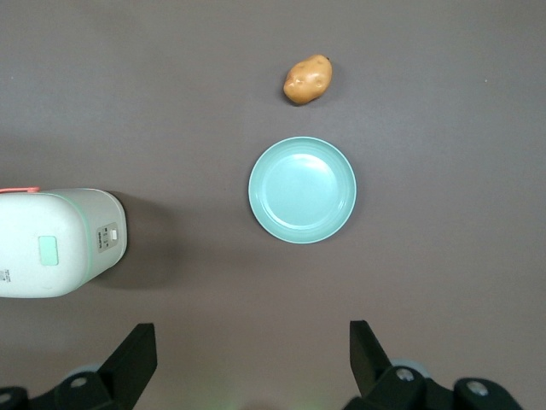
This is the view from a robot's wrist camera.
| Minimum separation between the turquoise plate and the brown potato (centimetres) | 5.9 cm |
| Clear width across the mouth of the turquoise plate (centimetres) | 18.5 cm |
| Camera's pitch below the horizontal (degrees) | 82 degrees |
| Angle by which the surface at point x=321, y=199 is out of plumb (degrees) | 89 degrees |
